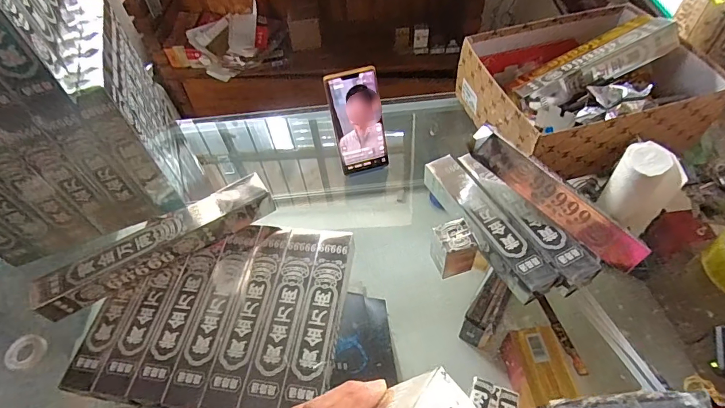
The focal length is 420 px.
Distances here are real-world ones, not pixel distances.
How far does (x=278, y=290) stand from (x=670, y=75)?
677mm

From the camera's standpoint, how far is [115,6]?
1347 mm

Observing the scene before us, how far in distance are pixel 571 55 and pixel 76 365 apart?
2.577 feet

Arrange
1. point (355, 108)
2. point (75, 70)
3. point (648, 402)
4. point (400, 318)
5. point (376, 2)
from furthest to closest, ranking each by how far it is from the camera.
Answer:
1. point (376, 2)
2. point (400, 318)
3. point (355, 108)
4. point (75, 70)
5. point (648, 402)

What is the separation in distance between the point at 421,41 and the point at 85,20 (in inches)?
44.97

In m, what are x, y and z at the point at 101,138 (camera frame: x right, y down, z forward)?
(-0.315, -0.079, 0.503)

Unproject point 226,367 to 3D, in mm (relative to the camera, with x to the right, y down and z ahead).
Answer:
(-147, 176, 449)

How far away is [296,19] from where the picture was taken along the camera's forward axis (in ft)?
5.118

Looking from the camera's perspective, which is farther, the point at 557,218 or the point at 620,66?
the point at 620,66

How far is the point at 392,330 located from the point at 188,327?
371 mm

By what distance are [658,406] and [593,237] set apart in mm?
384

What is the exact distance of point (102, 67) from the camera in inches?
19.17

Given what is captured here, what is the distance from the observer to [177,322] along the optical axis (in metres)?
0.484

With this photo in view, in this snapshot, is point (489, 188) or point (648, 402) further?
point (489, 188)

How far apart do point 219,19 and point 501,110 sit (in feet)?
4.454

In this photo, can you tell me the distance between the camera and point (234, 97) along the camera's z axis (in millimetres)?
1604

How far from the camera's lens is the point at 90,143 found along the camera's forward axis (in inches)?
19.73

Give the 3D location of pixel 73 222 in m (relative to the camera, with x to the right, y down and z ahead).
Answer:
(-0.400, 0.025, 0.577)

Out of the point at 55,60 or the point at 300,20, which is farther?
the point at 300,20

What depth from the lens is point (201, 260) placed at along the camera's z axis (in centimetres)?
53.5

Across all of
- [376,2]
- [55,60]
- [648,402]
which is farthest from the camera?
[376,2]

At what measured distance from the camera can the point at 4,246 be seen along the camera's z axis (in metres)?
0.551

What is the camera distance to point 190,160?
75.1cm
